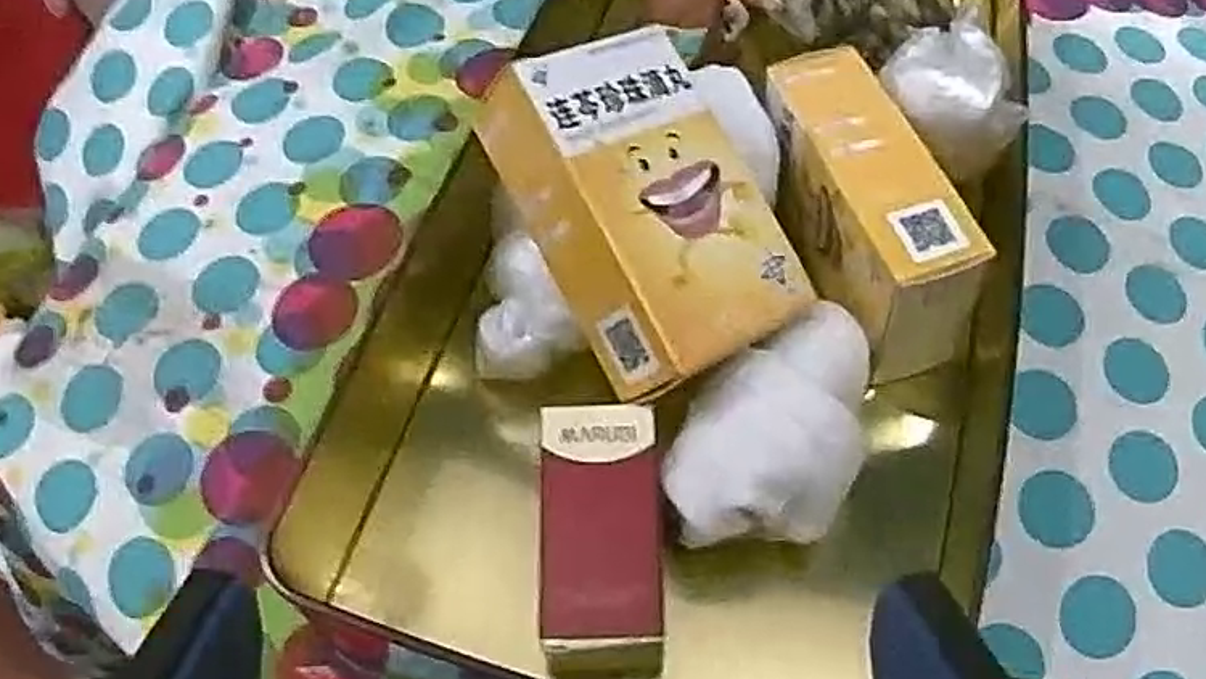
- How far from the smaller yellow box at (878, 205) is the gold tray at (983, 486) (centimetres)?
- 7.9 centimetres
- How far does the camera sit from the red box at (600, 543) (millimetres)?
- 226 millimetres
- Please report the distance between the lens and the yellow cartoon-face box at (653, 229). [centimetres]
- 23.4 centimetres
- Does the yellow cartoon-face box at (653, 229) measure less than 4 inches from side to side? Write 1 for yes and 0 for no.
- 1
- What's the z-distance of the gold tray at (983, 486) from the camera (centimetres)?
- 21.4 centimetres
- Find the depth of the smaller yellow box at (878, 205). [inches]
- 9.8 inches
